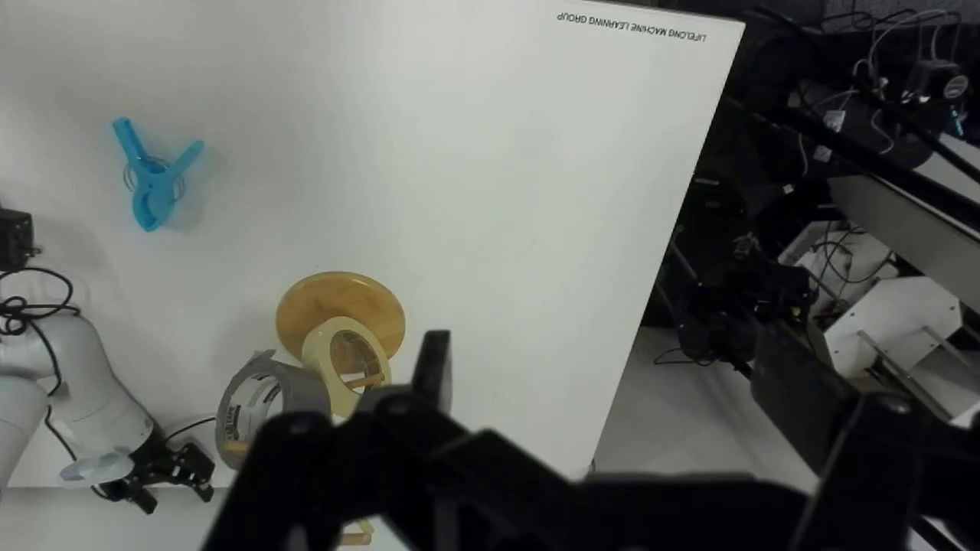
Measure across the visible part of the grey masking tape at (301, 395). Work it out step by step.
True span ~ 10.5 cm
Opposite edges: (216, 428), (315, 371)
Apparent span = sqrt((315 - 216)**2 + (428 - 371)**2) = 114 px
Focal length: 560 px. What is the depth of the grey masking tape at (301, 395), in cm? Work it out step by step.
Distance from the camera = focal length * true span / apparent span = 560 * 10.5 / 114 = 51.6 cm
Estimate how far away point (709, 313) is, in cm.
118.4
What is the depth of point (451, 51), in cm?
56.4
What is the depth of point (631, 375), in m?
1.337
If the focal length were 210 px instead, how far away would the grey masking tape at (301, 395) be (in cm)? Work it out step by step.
Distance from the camera = focal length * true span / apparent span = 210 * 10.5 / 114 = 19.3 cm
